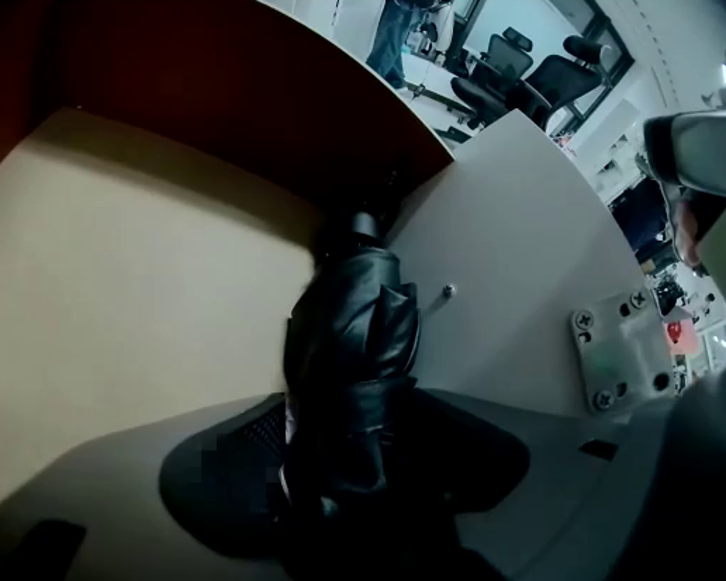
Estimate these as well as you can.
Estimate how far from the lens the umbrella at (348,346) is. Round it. Roughly 10cm.
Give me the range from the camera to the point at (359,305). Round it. Roughly 11cm.
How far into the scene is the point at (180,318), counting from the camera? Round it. Roughly 8cm.
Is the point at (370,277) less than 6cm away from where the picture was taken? No.
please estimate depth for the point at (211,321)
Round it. Roughly 9cm.
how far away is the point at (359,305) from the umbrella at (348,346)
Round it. Roughly 2cm.
